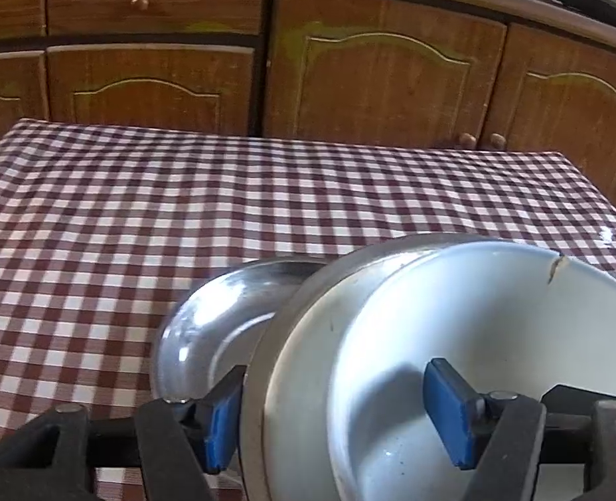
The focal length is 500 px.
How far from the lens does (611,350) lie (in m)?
0.146

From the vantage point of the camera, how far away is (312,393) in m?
0.110

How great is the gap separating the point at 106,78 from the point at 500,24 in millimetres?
659

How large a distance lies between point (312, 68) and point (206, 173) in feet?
0.978

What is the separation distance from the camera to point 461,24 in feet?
2.314

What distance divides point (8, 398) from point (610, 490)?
36.6 cm

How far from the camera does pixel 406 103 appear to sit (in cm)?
78.6

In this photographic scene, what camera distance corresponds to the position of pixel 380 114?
2.617ft

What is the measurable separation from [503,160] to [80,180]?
0.618 m

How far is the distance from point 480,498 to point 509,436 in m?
0.021

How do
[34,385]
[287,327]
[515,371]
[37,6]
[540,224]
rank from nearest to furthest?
[287,327]
[515,371]
[34,385]
[540,224]
[37,6]

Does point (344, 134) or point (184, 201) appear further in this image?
point (344, 134)

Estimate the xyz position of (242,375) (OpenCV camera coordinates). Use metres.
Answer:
(-0.017, 0.032, 0.125)

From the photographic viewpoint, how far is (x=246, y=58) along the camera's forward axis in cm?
75.2

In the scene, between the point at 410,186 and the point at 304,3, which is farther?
the point at 304,3

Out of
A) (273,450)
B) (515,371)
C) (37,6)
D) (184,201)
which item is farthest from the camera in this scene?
(37,6)

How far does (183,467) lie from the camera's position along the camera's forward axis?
0.245 feet

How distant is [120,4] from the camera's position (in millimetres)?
682

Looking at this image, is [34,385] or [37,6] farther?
[37,6]

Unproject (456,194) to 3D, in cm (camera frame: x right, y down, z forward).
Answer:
(18.8, -7.2, 60.8)

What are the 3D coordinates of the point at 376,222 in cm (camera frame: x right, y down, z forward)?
(7.4, -3.1, 53.4)

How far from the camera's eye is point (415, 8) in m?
0.693
